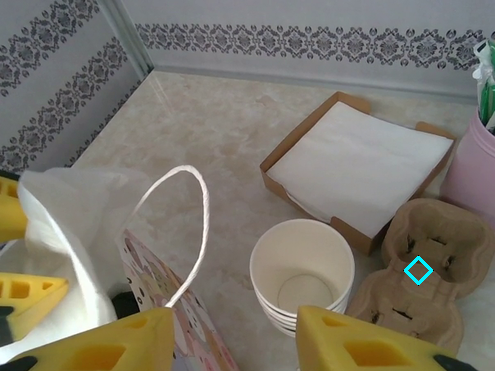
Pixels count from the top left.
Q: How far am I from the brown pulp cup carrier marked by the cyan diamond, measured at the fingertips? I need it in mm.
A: 338 mm.
